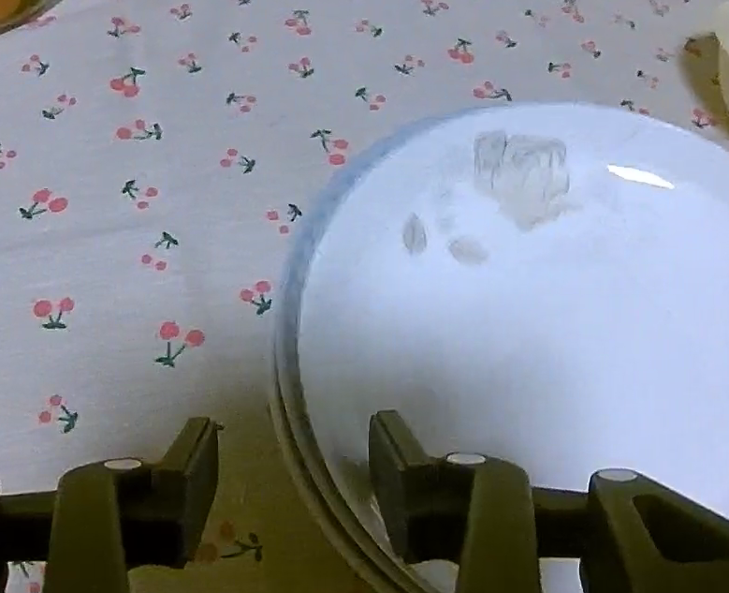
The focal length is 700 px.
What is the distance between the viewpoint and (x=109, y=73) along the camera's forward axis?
25.9 cm

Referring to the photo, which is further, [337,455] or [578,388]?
[578,388]

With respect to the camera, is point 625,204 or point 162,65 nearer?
point 625,204

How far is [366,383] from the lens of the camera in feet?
0.582

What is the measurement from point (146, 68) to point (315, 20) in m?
0.082

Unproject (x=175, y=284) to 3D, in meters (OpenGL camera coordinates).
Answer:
(-0.060, 0.004, -0.215)

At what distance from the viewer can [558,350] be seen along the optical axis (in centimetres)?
20.4

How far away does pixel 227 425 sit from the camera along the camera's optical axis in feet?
0.633

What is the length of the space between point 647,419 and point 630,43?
22.2cm

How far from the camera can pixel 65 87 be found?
251mm

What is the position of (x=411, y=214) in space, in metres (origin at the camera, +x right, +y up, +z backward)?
(0.014, 0.024, -0.203)

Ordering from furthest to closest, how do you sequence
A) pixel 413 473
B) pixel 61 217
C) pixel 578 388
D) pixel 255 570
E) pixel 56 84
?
1. pixel 56 84
2. pixel 61 217
3. pixel 578 388
4. pixel 255 570
5. pixel 413 473

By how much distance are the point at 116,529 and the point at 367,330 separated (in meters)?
0.113

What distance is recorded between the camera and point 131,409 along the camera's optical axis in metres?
0.191

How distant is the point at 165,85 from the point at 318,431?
171 mm

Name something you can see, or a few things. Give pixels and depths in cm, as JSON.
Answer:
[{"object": "white plate", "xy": [575, 346], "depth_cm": 20.5}]

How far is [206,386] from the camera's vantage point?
0.198m

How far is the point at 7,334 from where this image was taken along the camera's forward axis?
19.7 centimetres
